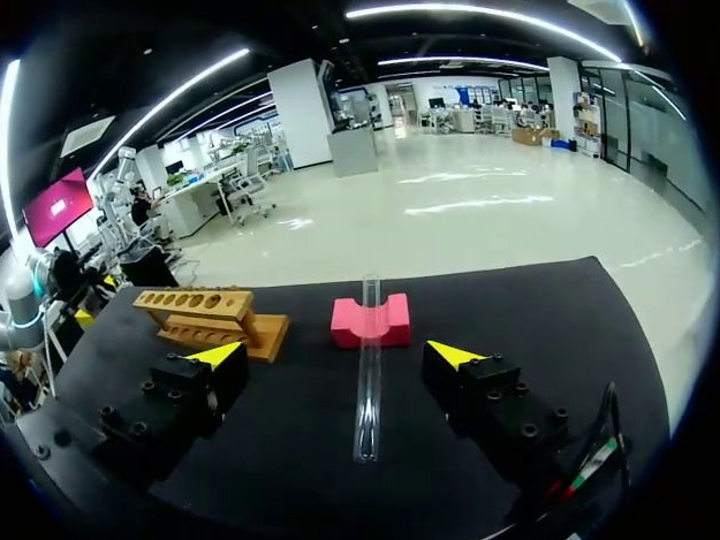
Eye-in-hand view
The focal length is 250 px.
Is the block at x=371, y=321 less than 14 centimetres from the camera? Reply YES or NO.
NO
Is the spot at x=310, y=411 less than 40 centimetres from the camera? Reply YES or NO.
YES
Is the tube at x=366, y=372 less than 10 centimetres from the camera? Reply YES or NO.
NO
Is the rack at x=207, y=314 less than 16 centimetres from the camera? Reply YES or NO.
NO
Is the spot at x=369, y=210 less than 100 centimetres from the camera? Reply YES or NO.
NO
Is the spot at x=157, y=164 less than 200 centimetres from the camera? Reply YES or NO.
NO
